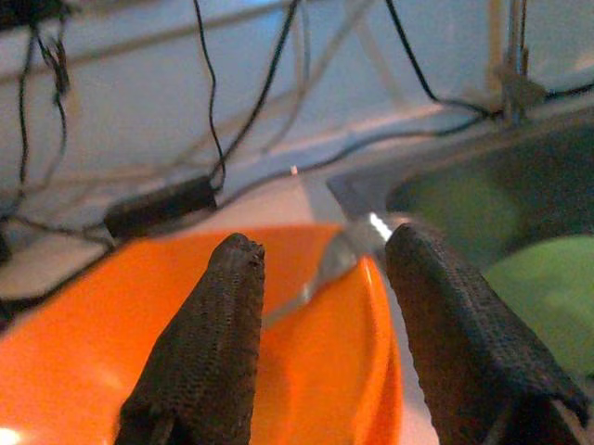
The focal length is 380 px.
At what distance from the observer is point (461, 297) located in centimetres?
6.7

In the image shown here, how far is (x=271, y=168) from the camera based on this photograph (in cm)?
50.7

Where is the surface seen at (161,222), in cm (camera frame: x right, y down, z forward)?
(-17.2, -0.6, 46.0)

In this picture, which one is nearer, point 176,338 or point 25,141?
point 176,338

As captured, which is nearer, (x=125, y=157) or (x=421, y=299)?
(x=421, y=299)

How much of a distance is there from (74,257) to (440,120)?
1.620 feet

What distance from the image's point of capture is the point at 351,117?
1.658 feet

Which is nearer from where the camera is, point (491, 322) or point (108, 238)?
point (491, 322)

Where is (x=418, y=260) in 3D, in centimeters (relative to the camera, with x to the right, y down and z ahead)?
(2.6, 0.8, 8.5)

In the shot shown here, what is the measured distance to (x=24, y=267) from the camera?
1.459ft

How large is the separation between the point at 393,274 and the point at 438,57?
46.9cm

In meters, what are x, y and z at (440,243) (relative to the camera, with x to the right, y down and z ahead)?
(0.032, 0.004, 0.087)

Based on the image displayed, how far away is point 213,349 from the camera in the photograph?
0.06 m

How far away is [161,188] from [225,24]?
21.6 centimetres

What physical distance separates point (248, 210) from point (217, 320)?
0.38 m

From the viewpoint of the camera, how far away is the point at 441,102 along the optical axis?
505mm

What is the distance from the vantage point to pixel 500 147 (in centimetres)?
44.8

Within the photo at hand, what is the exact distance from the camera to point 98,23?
400mm

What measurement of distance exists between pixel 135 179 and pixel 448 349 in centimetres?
49.7

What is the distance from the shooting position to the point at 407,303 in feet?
0.30

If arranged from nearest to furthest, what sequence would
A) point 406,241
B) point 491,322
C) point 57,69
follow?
1. point 491,322
2. point 406,241
3. point 57,69

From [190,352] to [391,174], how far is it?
410mm

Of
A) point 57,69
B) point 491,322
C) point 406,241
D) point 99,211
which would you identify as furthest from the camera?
point 99,211
